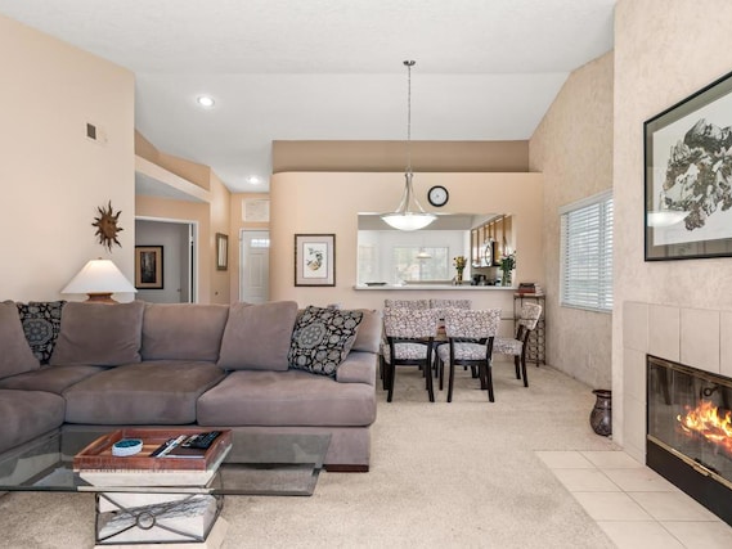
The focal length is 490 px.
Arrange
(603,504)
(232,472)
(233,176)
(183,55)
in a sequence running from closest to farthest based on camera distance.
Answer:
(232,472) → (603,504) → (183,55) → (233,176)

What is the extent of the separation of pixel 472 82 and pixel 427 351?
3.14 m

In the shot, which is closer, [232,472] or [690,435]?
[232,472]

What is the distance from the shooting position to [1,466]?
197 centimetres

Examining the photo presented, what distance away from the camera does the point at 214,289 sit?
27.4 ft

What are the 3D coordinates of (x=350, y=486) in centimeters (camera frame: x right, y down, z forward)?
(-8, 110, 253)

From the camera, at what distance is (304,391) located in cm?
274

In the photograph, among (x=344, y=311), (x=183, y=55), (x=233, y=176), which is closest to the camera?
(x=344, y=311)

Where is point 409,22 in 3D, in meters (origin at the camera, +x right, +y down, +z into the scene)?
(0.35, -1.99, 3.84)

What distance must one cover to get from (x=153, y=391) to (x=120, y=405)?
0.18 m

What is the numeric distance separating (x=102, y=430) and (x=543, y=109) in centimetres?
572

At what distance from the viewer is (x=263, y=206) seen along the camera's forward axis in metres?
9.40

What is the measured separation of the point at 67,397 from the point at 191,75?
381 centimetres

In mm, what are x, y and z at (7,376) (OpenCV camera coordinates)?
(-2130, 604, 2966)

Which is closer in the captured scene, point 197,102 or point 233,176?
point 197,102

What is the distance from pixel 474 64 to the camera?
4679 mm

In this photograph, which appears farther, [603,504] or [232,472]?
[603,504]

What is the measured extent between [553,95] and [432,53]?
6.77 ft

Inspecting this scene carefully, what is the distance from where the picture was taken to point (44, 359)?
332 centimetres

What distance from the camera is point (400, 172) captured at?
655 centimetres

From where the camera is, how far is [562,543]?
78.4 inches

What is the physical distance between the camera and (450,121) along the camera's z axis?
20.7ft

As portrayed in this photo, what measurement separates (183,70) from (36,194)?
1848 millimetres
